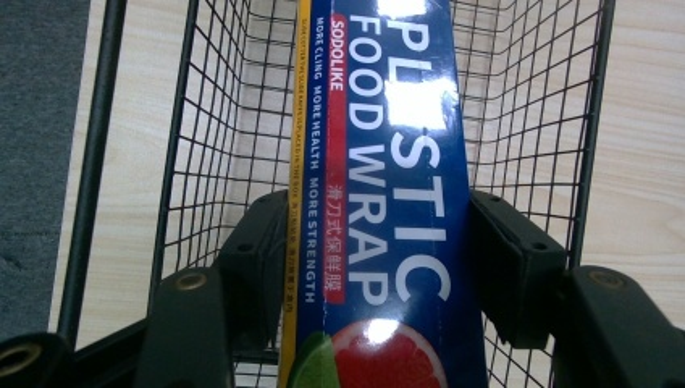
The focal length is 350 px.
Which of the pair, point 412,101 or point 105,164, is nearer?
point 412,101

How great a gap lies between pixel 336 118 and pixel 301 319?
0.157 ft

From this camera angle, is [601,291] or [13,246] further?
[13,246]

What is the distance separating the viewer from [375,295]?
0.252 feet

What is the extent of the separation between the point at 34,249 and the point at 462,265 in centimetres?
103.9

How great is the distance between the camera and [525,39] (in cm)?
20.7

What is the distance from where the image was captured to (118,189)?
189 mm

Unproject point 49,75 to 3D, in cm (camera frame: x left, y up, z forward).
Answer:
(66.9, 27.2, 79.3)

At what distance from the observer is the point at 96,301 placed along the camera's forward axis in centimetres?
18.9

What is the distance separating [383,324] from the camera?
75mm

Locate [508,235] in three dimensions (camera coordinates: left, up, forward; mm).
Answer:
(-36, -9, 76)

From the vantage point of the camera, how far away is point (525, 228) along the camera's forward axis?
0.077 m

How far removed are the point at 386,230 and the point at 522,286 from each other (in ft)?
0.099

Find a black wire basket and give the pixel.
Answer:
(524, 97)

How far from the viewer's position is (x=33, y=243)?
80.2cm

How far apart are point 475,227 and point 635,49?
0.719ft

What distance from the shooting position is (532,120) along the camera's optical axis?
8.22 inches

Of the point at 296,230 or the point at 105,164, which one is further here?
the point at 105,164
